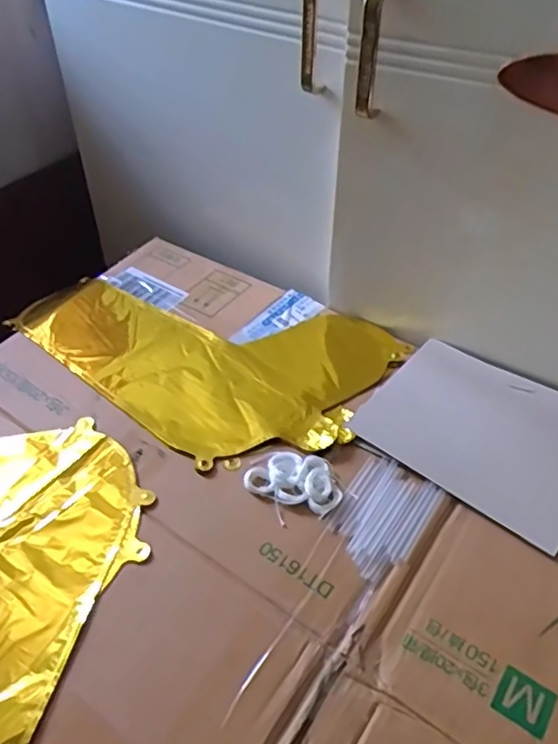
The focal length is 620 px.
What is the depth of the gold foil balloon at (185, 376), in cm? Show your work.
Endpoints: (7, 322), (385, 378)
Actual size ≈ 40.9 cm
Apparent size = sqrt((385 - 7)^2 + (378 - 322)^2) = 382 px
Distance = focal length * actual size / apparent size = 620 * 40.9 / 382 = 66.4 cm
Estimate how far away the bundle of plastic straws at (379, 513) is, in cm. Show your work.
Endpoints: (429, 481), (363, 579)
Actual size ≈ 9.5 cm
Apparent size = sqrt((429 - 363)^2 + (579 - 481)^2) = 118 px
Distance = focal length * actual size / apparent size = 620 * 9.5 / 118 = 49.9 cm
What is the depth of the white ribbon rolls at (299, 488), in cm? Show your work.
Endpoints: (246, 470), (342, 499)
Actual size ≈ 8.5 cm
Apparent size = sqrt((342 - 246)^2 + (499 - 470)^2) = 100 px
Distance = focal length * actual size / apparent size = 620 * 8.5 / 100 = 52.7 cm
